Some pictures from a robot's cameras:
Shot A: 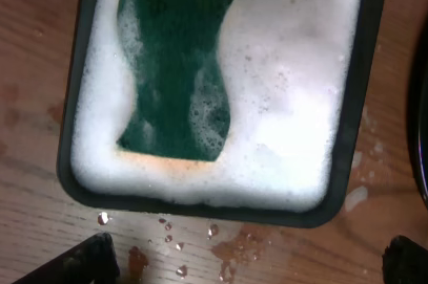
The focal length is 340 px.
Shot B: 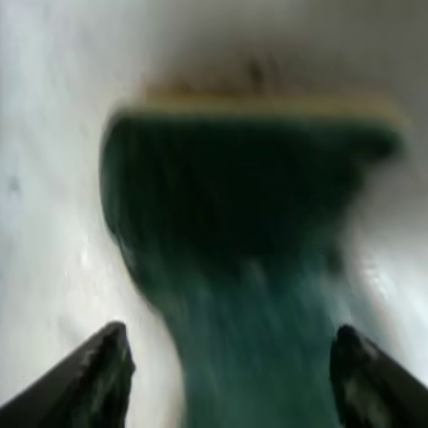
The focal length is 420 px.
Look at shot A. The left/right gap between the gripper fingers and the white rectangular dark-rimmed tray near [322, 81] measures 5.3 cm to the right.
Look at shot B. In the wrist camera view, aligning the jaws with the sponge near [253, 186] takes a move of 0.7 cm to the right and 2.8 cm up.
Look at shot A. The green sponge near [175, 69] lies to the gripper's left.
